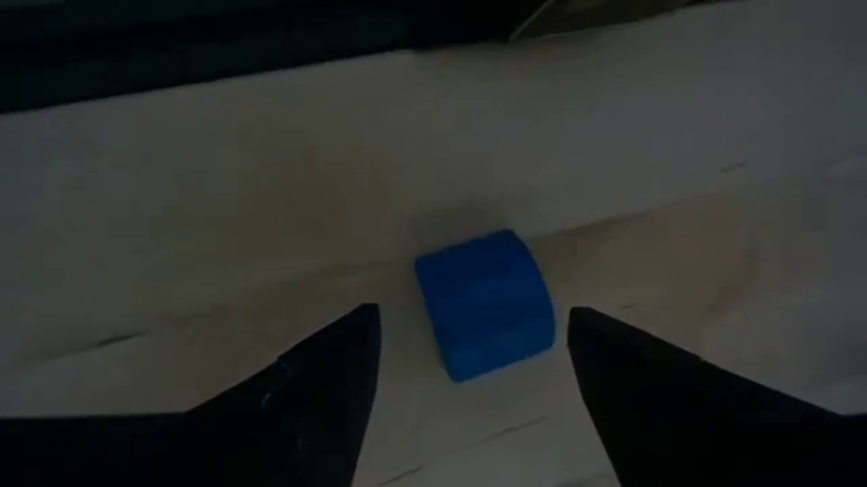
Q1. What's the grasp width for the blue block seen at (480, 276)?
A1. 3.2 centimeters

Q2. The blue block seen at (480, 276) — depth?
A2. 12.1 centimeters

